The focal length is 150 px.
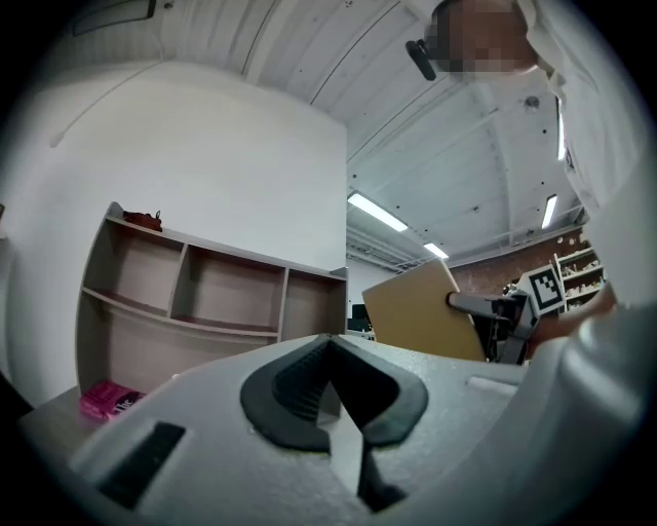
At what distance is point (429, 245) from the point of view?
3054 mm

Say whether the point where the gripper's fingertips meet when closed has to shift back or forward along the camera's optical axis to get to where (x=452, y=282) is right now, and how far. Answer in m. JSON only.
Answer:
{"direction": "forward", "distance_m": 0.105}

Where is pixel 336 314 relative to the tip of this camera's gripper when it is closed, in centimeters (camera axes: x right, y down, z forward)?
(2.2, 17.1, 51.4)

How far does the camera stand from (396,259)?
480.2 cm

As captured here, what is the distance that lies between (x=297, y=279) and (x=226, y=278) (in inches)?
10.87

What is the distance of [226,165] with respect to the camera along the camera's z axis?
0.576 metres

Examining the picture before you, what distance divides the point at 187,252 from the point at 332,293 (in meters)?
0.560

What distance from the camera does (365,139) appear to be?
148.5cm

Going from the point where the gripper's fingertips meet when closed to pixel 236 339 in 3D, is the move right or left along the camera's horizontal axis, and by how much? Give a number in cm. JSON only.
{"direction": "left", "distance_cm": 32.5}

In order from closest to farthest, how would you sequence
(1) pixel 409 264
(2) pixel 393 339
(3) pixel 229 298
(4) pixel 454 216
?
(2) pixel 393 339 → (3) pixel 229 298 → (4) pixel 454 216 → (1) pixel 409 264

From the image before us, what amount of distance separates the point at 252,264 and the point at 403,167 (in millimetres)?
2217

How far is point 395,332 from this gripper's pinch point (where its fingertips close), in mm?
201

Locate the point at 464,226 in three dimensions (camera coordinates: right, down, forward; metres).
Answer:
(3.024, -0.775, 2.773)

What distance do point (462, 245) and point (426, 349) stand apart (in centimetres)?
497.5

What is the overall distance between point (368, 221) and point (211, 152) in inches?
113.32

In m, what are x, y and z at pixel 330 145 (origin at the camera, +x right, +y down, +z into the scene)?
(0.008, -0.910, 1.051)

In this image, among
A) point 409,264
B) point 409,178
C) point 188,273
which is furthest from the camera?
point 409,264

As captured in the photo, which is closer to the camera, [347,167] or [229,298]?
[229,298]

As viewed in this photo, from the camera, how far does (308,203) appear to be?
0.787m

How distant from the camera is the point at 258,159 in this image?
26.64 inches

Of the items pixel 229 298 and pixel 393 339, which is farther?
pixel 229 298

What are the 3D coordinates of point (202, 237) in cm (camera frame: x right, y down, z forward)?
(-46.5, -8.6, 47.5)

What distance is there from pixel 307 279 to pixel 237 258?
0.981 feet

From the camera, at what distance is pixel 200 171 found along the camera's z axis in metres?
0.505

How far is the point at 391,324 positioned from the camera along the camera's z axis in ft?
0.869

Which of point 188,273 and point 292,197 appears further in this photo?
point 292,197

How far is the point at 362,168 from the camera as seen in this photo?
1.894 metres
